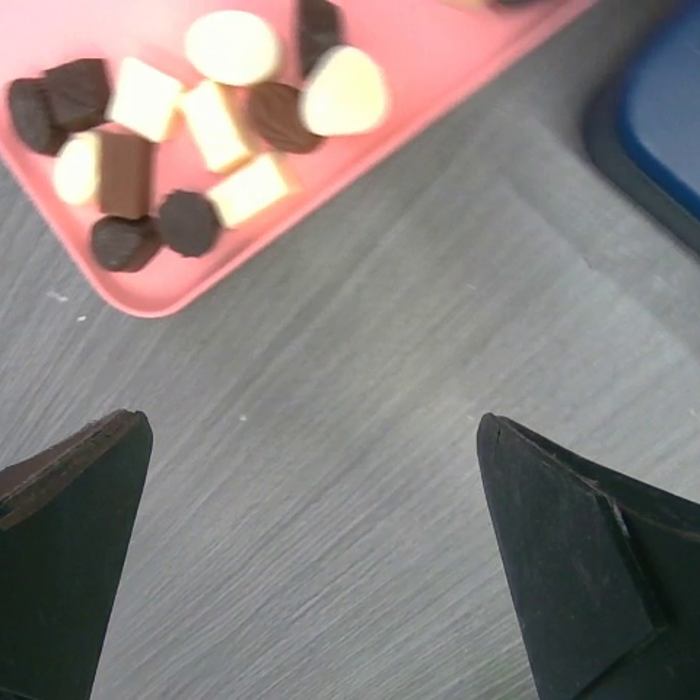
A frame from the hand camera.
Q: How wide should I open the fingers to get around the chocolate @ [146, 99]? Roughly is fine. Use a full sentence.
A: In reality, the chocolate @ [146, 99] is 3 centimetres wide.
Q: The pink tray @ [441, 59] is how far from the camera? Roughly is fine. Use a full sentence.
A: The distance between the lens and the pink tray @ [441, 59] is 22 centimetres.
